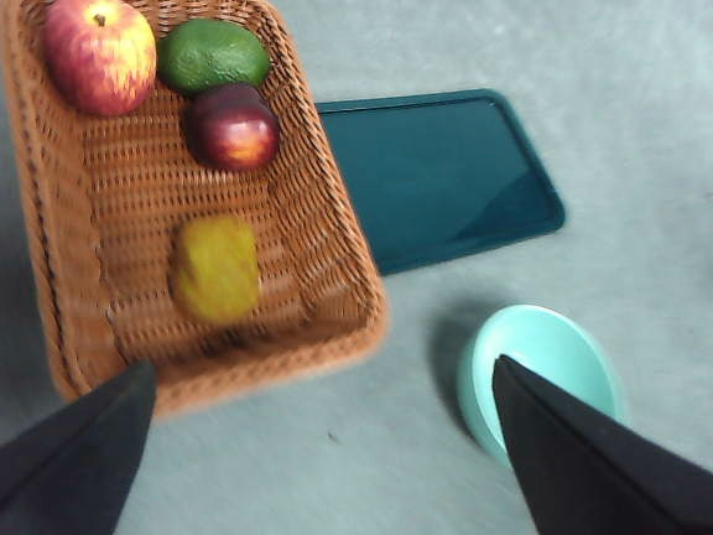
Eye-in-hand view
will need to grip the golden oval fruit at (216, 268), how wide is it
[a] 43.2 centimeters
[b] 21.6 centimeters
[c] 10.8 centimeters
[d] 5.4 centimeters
d
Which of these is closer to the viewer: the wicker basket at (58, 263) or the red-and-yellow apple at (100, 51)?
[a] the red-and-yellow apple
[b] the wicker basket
b
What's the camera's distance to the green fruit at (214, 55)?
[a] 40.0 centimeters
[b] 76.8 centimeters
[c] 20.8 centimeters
a
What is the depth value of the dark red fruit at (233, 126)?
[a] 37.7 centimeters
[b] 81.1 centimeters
a
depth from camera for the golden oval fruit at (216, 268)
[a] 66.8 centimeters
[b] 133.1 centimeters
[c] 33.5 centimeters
c
